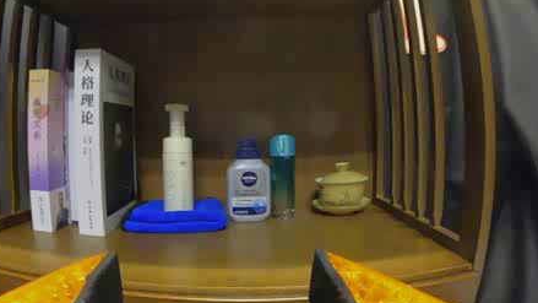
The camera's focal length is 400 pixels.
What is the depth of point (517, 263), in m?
0.779
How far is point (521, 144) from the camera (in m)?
0.883
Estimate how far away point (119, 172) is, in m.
0.541
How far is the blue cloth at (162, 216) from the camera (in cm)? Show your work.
True size ≈ 13.0 cm
Endpoints: (126, 218), (224, 214)
Size in pixels = sqrt((224 - 126)^2 + (218 - 214)^2) = 98 px
Depth = focal length * true size / size in pixels = 400 * 13.0 / 98 = 53.1 cm
